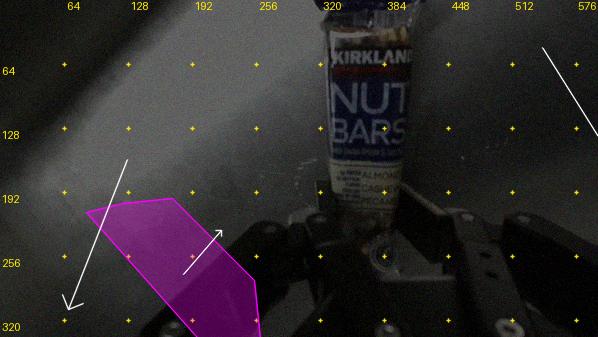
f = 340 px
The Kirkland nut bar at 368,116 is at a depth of 5.1in.
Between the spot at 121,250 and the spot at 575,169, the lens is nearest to the spot at 575,169.
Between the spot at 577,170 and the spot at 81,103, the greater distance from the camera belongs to the spot at 81,103.
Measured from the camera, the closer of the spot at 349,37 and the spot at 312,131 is the spot at 349,37.
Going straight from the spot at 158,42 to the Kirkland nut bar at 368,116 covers 4.8in.
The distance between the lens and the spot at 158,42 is 7.1in.
